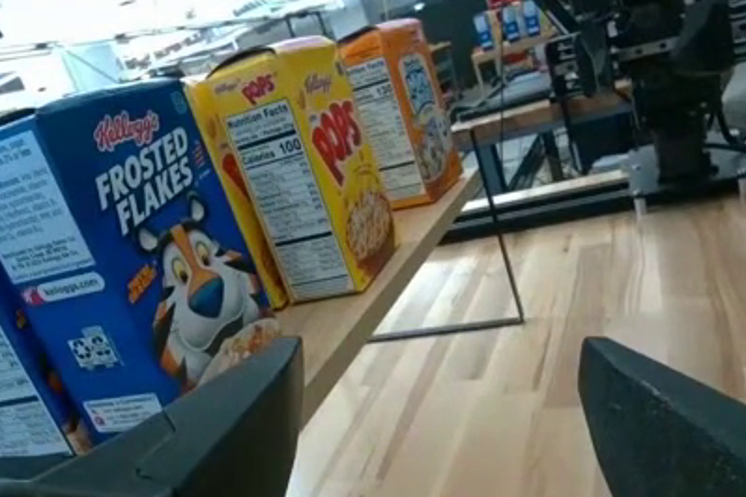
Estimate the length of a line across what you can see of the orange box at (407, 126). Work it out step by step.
Actual size ≈ 12.3 cm
Opposite edges: (376, 24), (430, 201)
Size in pixels = sqrt((430 - 376)^2 + (201 - 24)^2) = 185 px
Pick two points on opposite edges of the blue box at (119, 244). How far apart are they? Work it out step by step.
Actual size ≈ 7.8 cm
Opposite edges: (21, 296), (223, 190)
Size in pixels = sqrt((223 - 21)^2 + (296 - 190)^2) = 228 px
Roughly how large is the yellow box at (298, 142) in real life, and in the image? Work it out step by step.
Actual size ≈ 12.0 cm
Opposite edges: (265, 47), (351, 290)
Size in pixels = sqrt((351 - 265)^2 + (290 - 47)^2) = 258 px
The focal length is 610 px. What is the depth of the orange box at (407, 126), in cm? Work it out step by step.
Distance = focal length * actual size / size in pixels = 610 * 12.3 / 185 = 40.6 cm
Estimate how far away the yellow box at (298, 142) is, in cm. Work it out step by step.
Distance = focal length * actual size / size in pixels = 610 * 12.0 / 258 = 28.4 cm
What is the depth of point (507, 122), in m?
1.80
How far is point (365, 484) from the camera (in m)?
0.40
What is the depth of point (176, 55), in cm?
433.8
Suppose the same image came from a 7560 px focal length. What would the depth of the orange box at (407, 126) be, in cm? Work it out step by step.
Distance = focal length * actual size / size in pixels = 7560 * 12.3 / 185 = 502.6 cm
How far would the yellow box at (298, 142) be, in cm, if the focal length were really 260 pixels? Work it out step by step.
Distance = focal length * actual size / size in pixels = 260 * 12.0 / 258 = 12.1 cm
